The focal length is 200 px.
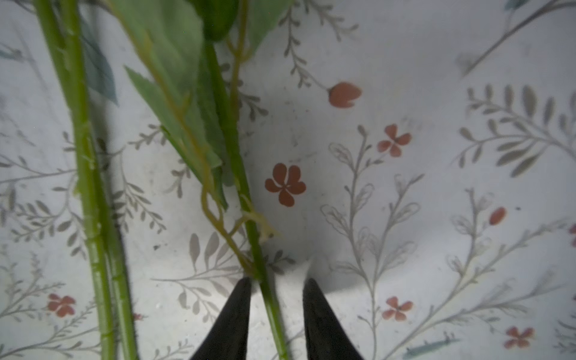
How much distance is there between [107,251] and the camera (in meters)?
0.091

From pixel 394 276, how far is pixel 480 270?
3.8cm

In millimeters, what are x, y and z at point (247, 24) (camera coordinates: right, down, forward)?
(-11, -51, 72)

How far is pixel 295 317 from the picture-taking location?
0.100 m

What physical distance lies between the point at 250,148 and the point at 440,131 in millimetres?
75

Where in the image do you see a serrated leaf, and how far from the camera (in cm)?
(161, 103), 7.8 cm

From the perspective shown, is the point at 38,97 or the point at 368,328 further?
the point at 368,328

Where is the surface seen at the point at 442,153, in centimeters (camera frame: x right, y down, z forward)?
(6.6, -0.8, 8.1)

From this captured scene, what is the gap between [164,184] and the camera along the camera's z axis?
0.086 metres

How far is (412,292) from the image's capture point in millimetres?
95

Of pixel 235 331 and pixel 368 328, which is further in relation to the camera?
pixel 368 328

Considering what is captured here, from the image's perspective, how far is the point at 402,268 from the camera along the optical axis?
3.64 inches

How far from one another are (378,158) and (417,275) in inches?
2.22

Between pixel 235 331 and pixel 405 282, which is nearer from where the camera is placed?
pixel 235 331

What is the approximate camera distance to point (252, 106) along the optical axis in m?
0.079

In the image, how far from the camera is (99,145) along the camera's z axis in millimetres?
83

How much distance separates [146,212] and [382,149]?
0.104 meters

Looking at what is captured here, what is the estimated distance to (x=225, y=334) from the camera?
6.2 centimetres
